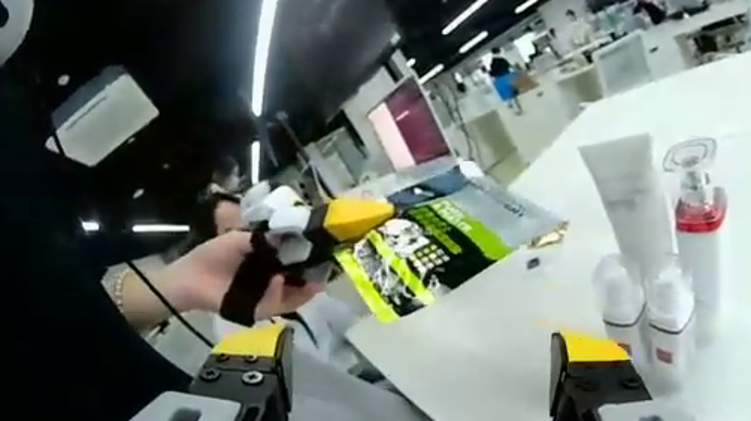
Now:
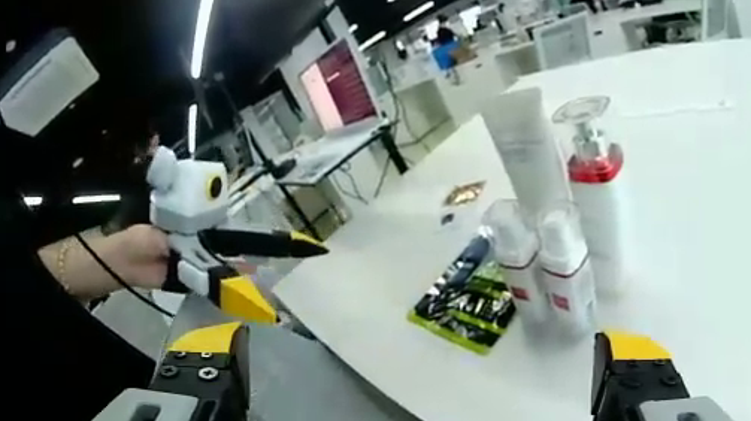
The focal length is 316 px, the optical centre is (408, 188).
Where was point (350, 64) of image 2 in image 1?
[419, 103]
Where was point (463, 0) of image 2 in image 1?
[516, 28]
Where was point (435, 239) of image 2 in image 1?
[521, 285]
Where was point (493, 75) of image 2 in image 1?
[555, 103]
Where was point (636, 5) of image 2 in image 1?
[685, 15]
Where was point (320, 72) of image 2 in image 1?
[388, 111]
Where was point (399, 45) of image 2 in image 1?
[458, 77]
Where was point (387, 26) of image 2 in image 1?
[444, 58]
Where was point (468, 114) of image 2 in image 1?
[538, 146]
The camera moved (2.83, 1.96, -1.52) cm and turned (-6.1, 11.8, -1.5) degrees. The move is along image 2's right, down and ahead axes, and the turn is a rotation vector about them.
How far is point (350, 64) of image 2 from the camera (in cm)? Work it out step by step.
In image 1: (419, 103)
Lens distortion: too large to triangulate
Depth ≈ 73.9 cm
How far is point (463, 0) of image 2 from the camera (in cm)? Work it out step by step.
In image 1: (516, 28)
Lens distortion: too large to triangulate
Depth ≈ 500.8 cm
